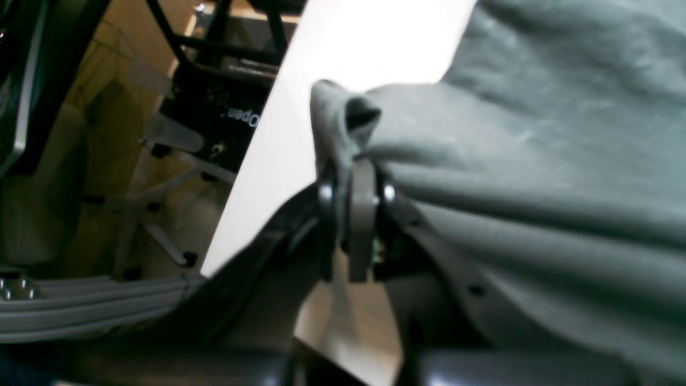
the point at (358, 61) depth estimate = 24.5 cm
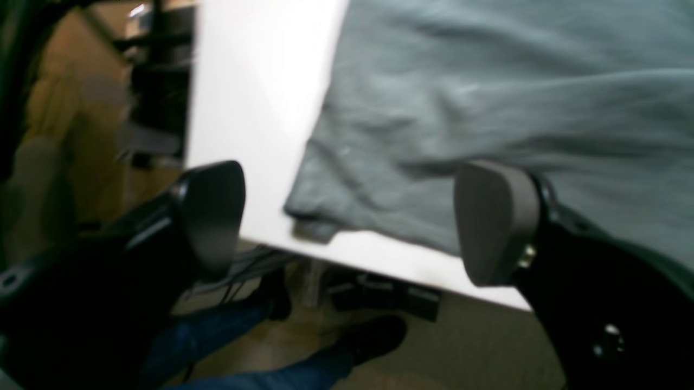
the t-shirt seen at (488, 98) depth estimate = 17.3 cm
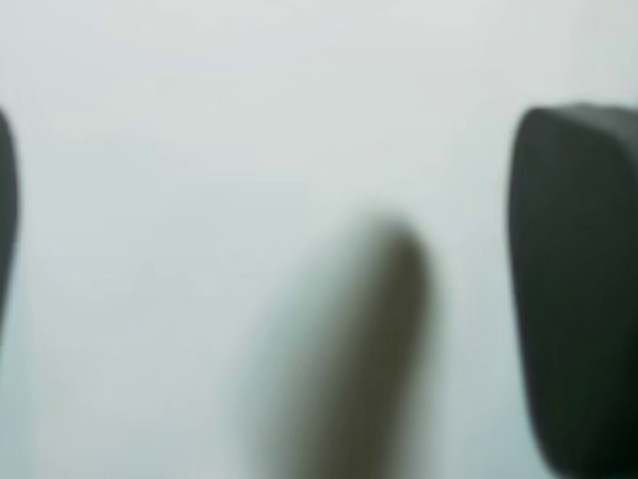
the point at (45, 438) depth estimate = 12.7 cm
